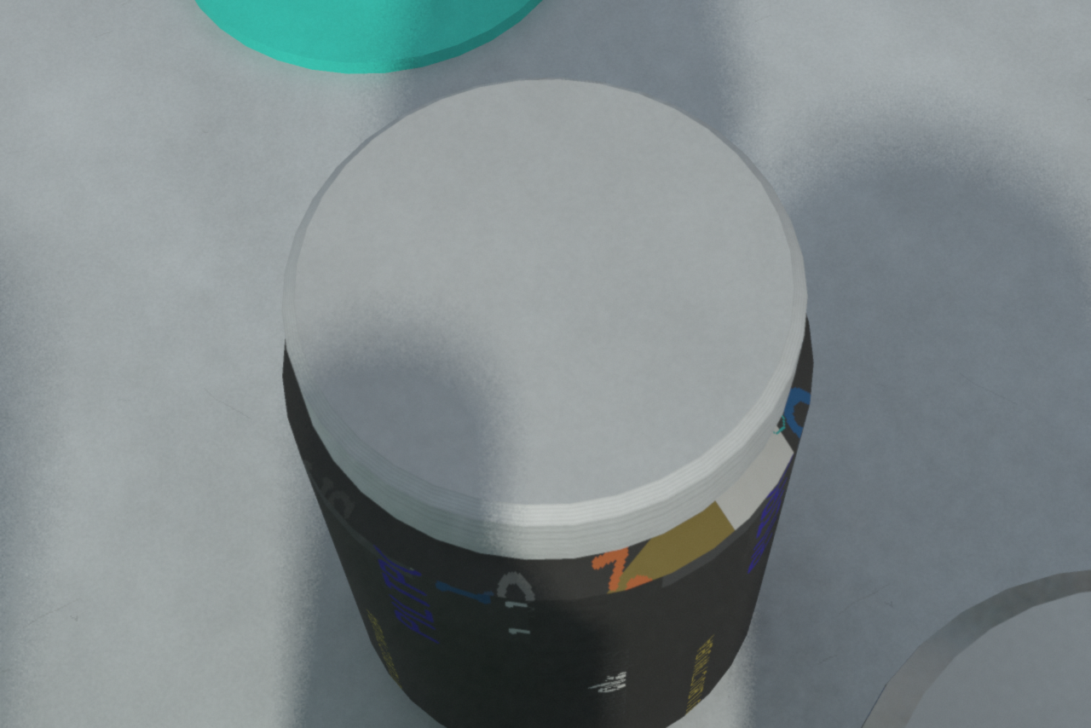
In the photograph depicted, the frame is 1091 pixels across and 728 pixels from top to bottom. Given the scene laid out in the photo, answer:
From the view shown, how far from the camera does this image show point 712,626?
244 millimetres

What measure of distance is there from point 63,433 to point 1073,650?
21.2cm

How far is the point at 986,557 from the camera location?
0.300 m

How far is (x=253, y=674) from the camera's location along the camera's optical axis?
0.292m

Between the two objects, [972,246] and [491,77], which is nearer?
[972,246]

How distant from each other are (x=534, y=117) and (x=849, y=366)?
0.407ft

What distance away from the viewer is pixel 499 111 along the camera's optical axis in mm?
221

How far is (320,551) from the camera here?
11.96 inches

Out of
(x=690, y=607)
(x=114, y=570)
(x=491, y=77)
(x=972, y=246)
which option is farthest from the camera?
(x=491, y=77)

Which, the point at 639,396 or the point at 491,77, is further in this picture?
the point at 491,77

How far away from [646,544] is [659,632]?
27 millimetres

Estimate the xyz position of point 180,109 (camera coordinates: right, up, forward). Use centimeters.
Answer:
(-8.4, 5.8, 35.7)

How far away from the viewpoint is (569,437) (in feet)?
0.642

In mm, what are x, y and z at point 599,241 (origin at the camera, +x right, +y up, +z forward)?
(7, 16, 210)

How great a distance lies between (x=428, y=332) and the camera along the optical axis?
20.4cm

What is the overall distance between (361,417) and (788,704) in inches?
4.93

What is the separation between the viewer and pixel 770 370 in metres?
0.200

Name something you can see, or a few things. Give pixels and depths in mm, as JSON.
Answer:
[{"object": "jar", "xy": [549, 398], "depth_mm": 199}]
